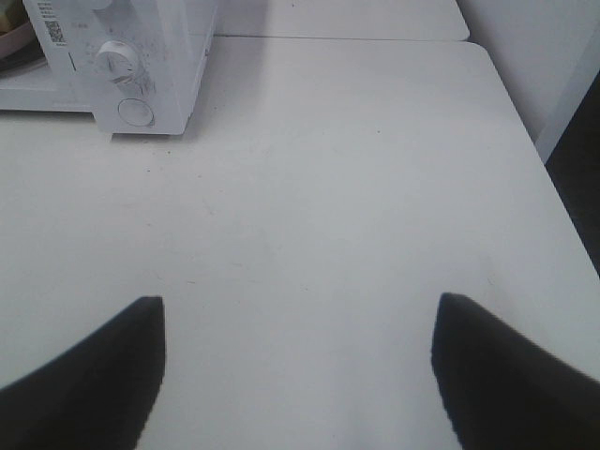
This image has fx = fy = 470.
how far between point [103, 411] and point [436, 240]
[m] 0.396 meters.
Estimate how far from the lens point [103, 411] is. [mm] 85 millimeters.
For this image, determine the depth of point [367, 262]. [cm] 42.5 centimeters.
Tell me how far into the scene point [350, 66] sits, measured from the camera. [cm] 64.3 centimeters.
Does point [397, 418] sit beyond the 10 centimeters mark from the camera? Yes.
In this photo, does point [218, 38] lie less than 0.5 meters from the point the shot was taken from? No.
